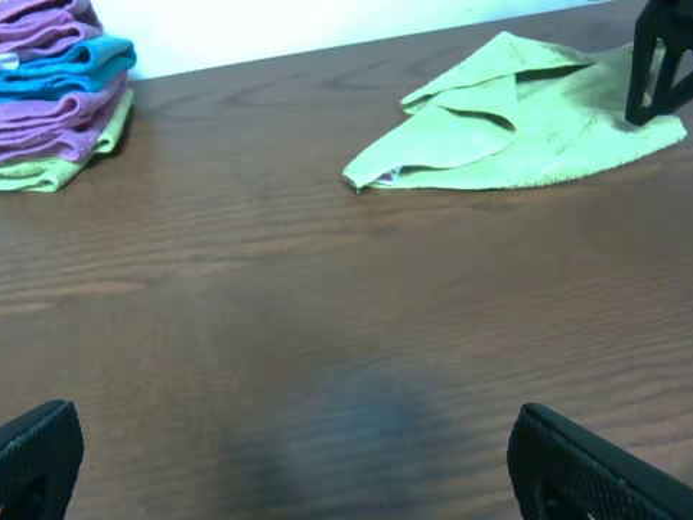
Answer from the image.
> If the end effector should aim straight at the cloth at x=516, y=124, what in-plane move is needed? Use a full sentence.
The move is 19.1 centimeters to the right and 0.2 centimeters up.
> In the photo, does the purple towel at x=19, y=129 appear to the left of the hand? Write 1 for yes and 0 for no.
1
> Question for the scene: gripper goes 20 centimeters ahead in its facing direction — is the cloth at x=516, y=124 still beyond it? Write 1 for yes and 0 for no.
1
